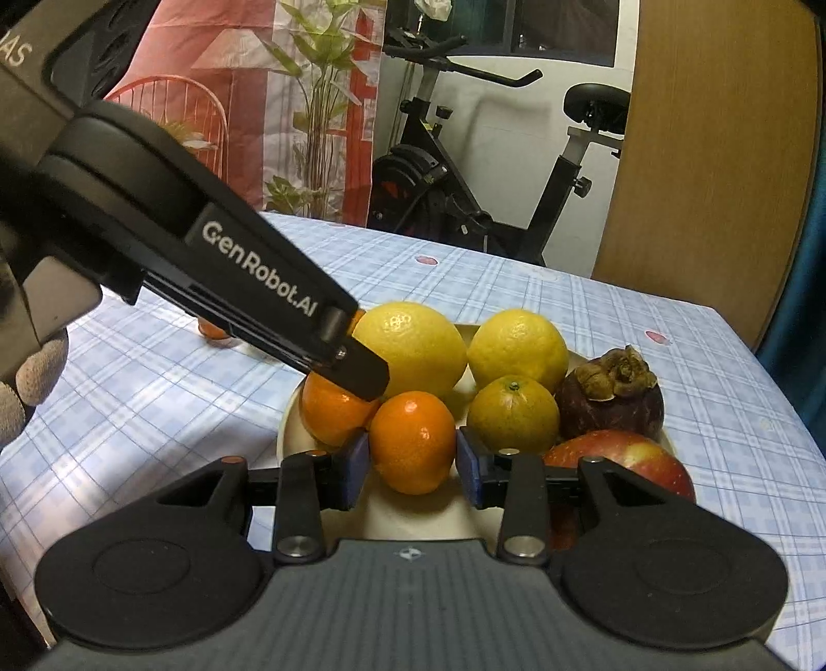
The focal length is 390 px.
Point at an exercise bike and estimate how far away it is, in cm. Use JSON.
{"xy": [419, 196], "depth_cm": 116.3}
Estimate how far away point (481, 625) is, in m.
0.038
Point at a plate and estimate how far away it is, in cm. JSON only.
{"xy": [382, 513], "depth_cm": 14.7}
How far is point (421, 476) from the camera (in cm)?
13.2
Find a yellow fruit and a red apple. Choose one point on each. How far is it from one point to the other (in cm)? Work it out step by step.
Yellow fruit: at (517, 341), depth ≈ 18.7 cm
Red apple: at (640, 455), depth ≈ 10.4 cm
Difference in the image plane ≈ 4.2 cm
Depth difference = 18.7 − 10.4 = 8.3 cm
Straight-line distance = √(difference in the image plane² + depth difference²) = √(4.2² + 8.3²) = 9.3 cm
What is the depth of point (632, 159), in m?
0.460
